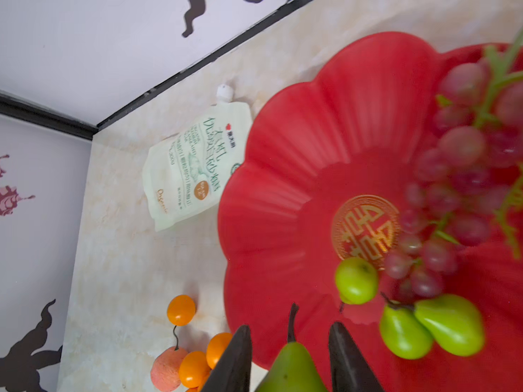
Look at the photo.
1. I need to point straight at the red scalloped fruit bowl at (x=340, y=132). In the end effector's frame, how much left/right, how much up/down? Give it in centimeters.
5 centimeters right; 4 centimeters up
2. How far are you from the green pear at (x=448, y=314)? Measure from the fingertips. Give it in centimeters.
About 10 centimeters
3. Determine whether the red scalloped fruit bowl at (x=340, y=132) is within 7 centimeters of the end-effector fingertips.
No
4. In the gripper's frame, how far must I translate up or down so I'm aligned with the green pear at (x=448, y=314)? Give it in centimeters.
3 centimeters down
